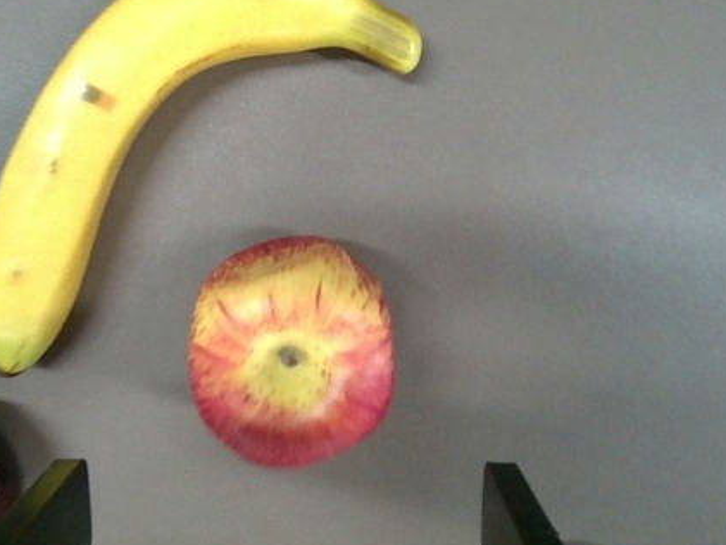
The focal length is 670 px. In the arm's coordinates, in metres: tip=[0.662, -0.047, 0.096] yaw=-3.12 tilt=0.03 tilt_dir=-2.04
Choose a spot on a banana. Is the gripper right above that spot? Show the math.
Banana: pixel (126, 119)
Spot straight below the gripper: (292, 446)
Error right in the picture ≈ -0.053 m
Error up in the picture ≈ 0.102 m
Picture right, in the arm's axes = (cos(yaw), sin(yaw)) = (cos(-3.12), sin(-3.12)) = (-1.000, -0.022)
Picture up, in the arm's axes = (-sin(yaw), cos(yaw)) = (0.022, -1.000)
Move = error right × picture right + error up × picture up = -0.053 × (-1.000, -0.022) + 0.102 × (0.022, -1.000) = (0.055, -0.101) m
New position = tip + move = (0.662, -0.047) + (0.055, -0.101) = (0.717, -0.148) m
Distance to move = √(0.055² + (-0.101)²) = 0.115 m
Lined up (within 0.02 m)? 0.115 ≥ 0.02, so no
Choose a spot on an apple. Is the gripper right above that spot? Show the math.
Apple: pixel (292, 352)
Spot straight below the gripper: (292, 446)
Error right in the picture ≈ 0.001 m
Error up in the picture ≈ 0.028 m
Picture right, in the arm's axes = (cos(yaw), sin(yaw)) = (cos(-3.12), sin(-3.12)) = (-1.000, -0.022)
Picture up, in the arm's axes = (-sin(yaw), cos(yaw)) = (0.022, -1.000)
Move = error right × picture right + error up × picture up = 0.001 × (-1.000, -0.022) + 0.028 × (0.022, -1.000) = (0.000, -0.028) m
New position = tip + move = (0.662, -0.047) + (0.000, -0.028) = (0.662, -0.075) m
Distance to move = √(0.000² + (-0.028)²) = 0.028 m
Lined up (within 0.02 m)? 0.028 ≥ 0.02, so no
